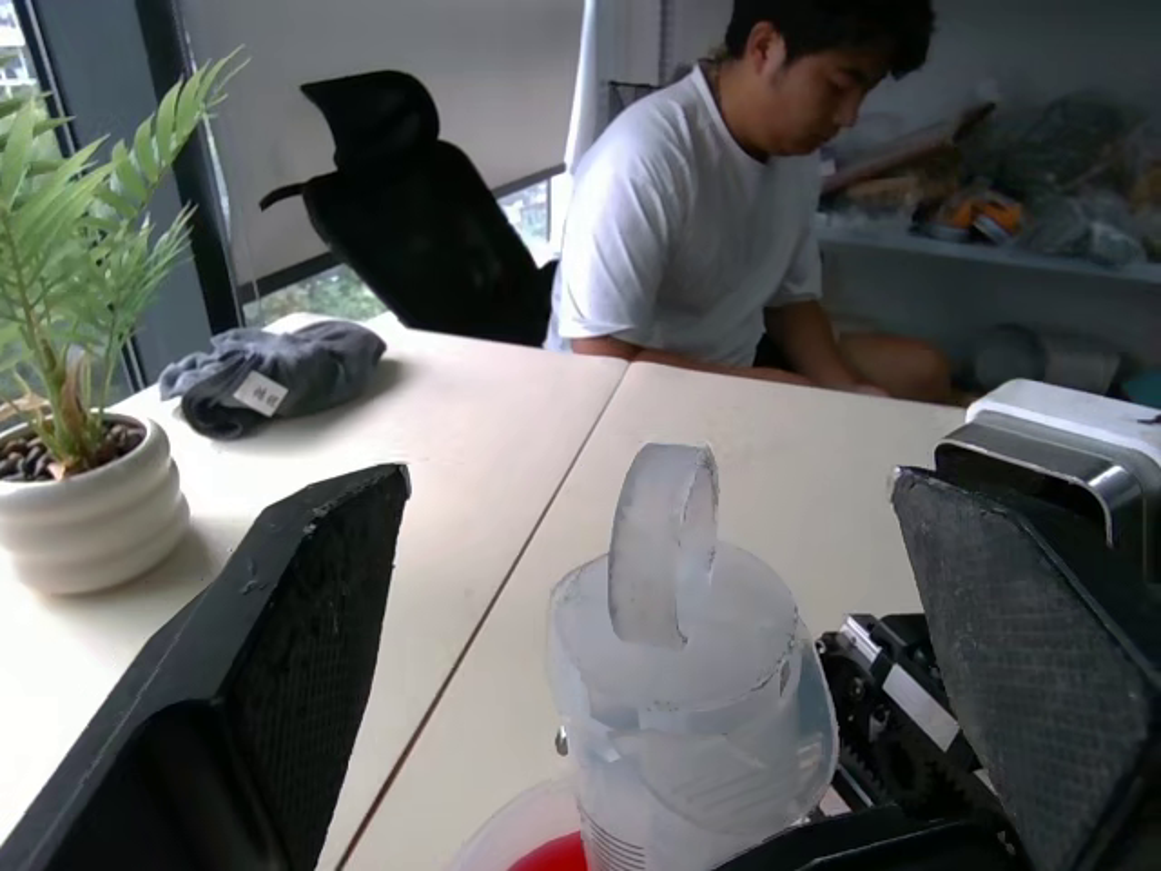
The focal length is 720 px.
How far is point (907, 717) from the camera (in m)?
0.143
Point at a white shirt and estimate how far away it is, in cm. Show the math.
Location: (686, 231)
Opposite edges: (680, 351), (704, 75)
Size in pixels = sqrt((704 - 680)^2 + (351 - 75)^2) = 277 px
Real size: about 36.3 cm
Distance from the camera = focal length * real size / size in pixels = 720 * 36.3 / 277 = 94.4 cm
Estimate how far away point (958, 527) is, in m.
0.085
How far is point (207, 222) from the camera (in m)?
0.897
